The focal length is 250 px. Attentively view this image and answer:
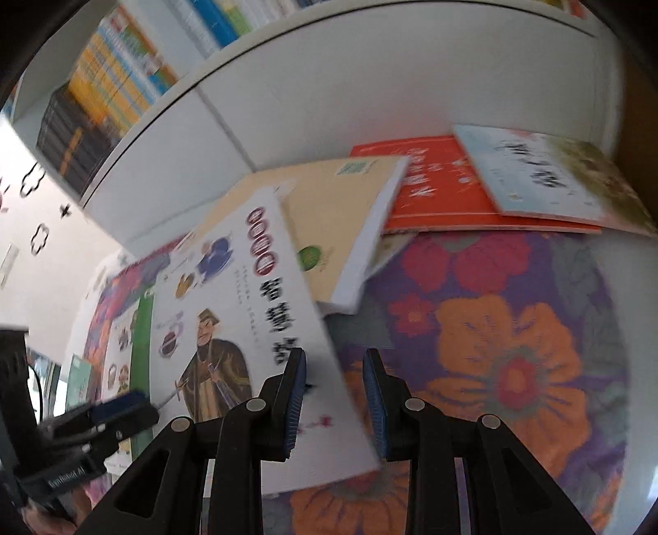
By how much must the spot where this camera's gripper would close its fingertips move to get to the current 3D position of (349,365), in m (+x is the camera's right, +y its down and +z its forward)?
(0.010, 0.008, 0.020)

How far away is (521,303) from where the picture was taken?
0.409ft

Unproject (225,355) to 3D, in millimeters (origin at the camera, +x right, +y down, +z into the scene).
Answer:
(-72, 43, 158)

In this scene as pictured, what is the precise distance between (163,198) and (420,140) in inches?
16.09

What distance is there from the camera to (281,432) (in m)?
0.07

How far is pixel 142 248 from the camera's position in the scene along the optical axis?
39.7 centimetres

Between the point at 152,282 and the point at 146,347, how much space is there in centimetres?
12.4

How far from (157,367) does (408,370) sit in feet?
0.69

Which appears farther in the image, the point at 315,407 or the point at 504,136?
the point at 504,136

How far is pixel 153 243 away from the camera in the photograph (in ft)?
1.24

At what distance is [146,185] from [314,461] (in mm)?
461

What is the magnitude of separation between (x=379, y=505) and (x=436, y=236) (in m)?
0.17

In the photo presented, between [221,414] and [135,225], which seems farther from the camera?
[135,225]

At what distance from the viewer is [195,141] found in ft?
0.85

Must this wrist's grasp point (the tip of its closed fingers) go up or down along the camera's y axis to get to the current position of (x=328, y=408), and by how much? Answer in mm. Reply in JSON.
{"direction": "down", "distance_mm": 24}

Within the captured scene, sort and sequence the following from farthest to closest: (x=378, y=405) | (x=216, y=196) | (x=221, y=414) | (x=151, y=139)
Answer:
1. (x=216, y=196)
2. (x=151, y=139)
3. (x=221, y=414)
4. (x=378, y=405)

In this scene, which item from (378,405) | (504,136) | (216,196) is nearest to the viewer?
(378,405)

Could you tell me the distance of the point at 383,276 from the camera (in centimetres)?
16.8

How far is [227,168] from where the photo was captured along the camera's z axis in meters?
0.30

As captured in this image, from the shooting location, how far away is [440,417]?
0.228 feet

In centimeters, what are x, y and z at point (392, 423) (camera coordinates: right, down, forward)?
(2.0, 4.3, 7.3)

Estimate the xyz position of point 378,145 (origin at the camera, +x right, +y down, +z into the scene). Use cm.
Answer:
(5.3, -16.4, 24.9)

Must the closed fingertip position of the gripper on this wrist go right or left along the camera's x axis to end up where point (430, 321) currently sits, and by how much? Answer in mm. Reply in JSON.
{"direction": "right", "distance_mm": 58}

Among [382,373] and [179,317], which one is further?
[179,317]

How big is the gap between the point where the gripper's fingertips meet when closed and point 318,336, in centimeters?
1.8

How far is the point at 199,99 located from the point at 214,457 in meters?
0.33

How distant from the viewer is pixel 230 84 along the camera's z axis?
19.2 cm
